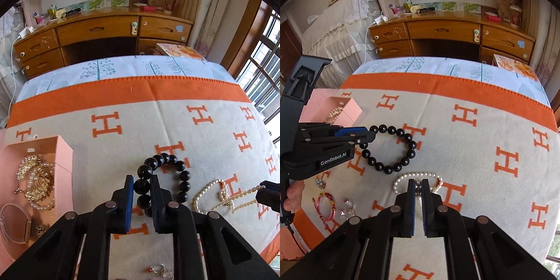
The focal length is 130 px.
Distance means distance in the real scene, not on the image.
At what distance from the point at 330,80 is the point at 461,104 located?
1797 millimetres

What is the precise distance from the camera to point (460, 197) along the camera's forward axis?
172mm

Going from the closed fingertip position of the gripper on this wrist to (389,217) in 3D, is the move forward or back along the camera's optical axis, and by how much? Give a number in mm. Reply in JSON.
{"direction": "back", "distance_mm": 59}

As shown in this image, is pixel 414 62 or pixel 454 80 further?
pixel 414 62

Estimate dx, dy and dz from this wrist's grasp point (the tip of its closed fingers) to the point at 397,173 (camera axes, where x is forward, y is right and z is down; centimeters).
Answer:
(8.0, -3.5, 0.9)

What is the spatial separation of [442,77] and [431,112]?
0.12 meters

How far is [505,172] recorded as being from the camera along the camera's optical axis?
0.573 ft

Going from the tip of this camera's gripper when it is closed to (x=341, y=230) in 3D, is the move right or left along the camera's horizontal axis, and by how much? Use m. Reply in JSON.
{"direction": "left", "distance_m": 0.043}

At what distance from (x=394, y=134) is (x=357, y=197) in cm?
13.3

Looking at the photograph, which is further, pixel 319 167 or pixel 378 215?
pixel 319 167

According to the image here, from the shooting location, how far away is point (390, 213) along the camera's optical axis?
0.238ft

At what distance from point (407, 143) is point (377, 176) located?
7.7 centimetres

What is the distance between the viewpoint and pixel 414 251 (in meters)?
0.14

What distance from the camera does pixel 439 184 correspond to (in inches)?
7.28

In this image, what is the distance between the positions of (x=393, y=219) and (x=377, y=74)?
410 millimetres

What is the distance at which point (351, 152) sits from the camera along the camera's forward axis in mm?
129

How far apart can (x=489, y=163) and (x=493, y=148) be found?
0.088ft

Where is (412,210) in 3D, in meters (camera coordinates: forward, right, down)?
(0.077, -0.005, 0.046)

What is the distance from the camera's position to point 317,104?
622mm

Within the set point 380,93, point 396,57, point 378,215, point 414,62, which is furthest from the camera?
point 396,57

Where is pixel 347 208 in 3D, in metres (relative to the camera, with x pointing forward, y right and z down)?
(0.190, -0.132, 0.122)

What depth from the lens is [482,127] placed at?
21.8 cm

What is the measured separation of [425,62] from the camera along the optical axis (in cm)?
35.5

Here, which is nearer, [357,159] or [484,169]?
[484,169]

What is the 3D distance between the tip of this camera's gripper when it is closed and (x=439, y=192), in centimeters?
7.1

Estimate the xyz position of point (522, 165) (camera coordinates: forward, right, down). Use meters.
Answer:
(0.172, 0.177, 0.041)

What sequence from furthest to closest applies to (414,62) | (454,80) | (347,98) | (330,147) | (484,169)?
(414,62) > (454,80) > (347,98) > (484,169) > (330,147)
